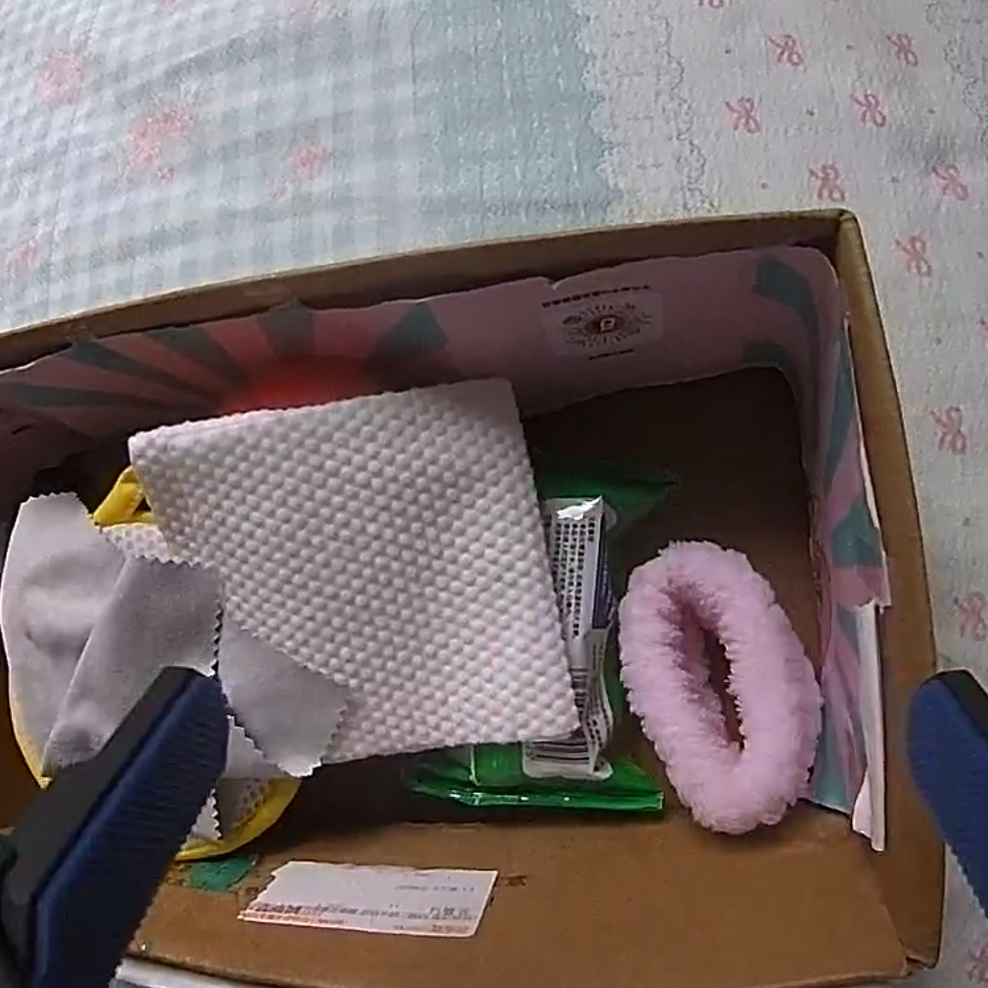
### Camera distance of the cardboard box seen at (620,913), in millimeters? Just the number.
173

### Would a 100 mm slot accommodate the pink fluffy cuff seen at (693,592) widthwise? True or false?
true

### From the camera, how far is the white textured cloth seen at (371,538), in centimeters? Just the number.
20.3

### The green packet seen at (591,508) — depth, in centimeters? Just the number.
22.0

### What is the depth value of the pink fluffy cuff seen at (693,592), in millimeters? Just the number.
209

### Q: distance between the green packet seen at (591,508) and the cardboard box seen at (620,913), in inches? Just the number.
4.2

